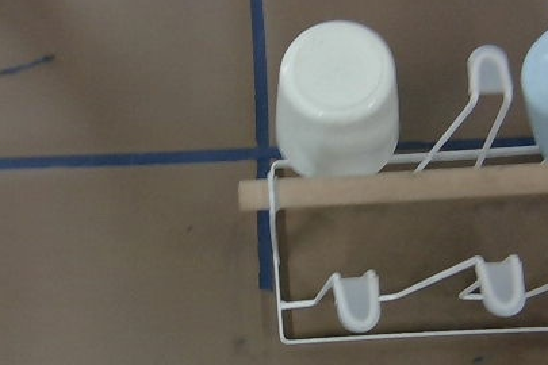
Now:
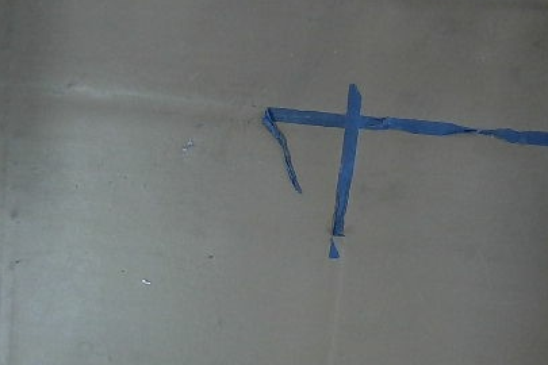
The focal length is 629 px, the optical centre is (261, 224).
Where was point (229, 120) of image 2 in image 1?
out of view
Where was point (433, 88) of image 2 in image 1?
out of view
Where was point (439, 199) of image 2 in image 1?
out of view
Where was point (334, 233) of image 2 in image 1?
out of view
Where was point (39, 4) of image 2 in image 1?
out of view
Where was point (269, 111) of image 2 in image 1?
out of view
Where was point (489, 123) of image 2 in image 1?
out of view
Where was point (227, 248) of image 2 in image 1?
out of view
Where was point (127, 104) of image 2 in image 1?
out of view
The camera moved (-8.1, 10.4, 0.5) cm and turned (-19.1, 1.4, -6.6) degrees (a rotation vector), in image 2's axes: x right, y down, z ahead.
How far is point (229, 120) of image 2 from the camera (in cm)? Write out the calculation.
In image 1: out of view, so can't triangulate
Estimated depth: about 46.0 cm
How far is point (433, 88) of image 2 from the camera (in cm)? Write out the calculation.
In image 1: out of view, so can't triangulate
Estimated depth: about 45.2 cm
